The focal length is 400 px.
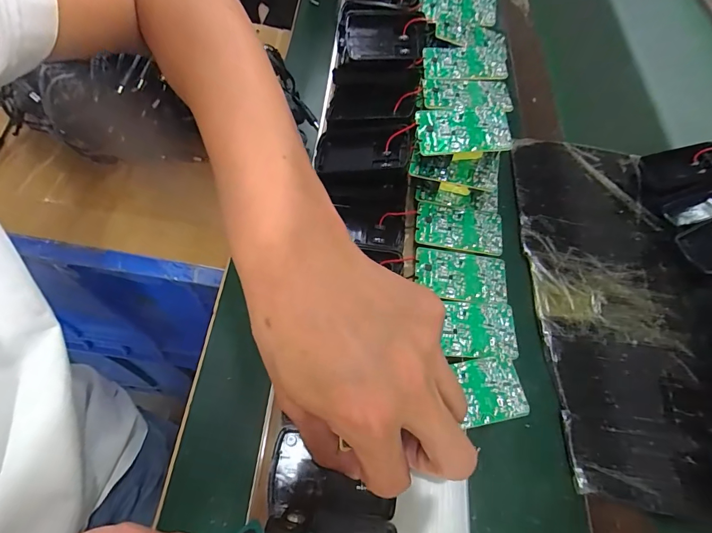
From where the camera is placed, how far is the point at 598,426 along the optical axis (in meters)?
0.30

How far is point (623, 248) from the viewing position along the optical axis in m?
0.38

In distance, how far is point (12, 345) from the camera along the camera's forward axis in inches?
10.79

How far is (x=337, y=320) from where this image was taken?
173 millimetres

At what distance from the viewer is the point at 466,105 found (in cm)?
28.3

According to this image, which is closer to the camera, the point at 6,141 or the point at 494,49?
the point at 494,49

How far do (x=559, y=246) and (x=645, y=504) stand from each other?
211 millimetres

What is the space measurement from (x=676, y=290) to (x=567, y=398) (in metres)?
0.16

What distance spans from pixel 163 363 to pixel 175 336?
13.3cm

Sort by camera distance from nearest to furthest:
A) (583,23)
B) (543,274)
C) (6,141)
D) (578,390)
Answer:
1. (578,390)
2. (543,274)
3. (6,141)
4. (583,23)

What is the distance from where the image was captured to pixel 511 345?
25.1 centimetres

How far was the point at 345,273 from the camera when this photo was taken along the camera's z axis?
0.19 metres

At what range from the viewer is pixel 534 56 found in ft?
1.88

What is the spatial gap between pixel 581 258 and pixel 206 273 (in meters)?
0.35

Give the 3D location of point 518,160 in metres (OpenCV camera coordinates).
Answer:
(0.174, -0.114, 0.426)

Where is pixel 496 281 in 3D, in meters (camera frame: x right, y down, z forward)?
(0.097, 0.010, 0.274)

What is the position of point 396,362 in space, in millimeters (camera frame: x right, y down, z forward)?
(17, 41, 169)

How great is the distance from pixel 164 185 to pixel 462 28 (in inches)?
12.31

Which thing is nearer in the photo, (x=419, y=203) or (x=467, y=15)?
(x=419, y=203)

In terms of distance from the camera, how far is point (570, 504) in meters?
0.28

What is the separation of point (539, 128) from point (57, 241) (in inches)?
20.44

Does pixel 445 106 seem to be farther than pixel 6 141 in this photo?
No

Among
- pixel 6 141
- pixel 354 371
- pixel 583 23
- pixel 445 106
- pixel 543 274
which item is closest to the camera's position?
pixel 354 371
